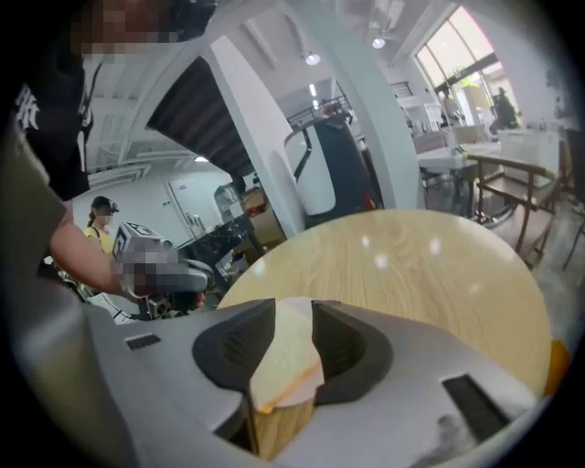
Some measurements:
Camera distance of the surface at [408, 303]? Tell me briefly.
The surface at [408, 303] sits about 0.14 meters away.

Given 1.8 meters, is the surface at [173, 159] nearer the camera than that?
no

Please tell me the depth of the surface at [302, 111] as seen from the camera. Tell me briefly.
4.93 meters, roughly.

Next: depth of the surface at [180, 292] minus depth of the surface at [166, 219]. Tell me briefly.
Around -2.33 meters, I think.

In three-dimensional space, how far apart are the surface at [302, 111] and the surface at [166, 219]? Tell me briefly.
approx 6.49 meters

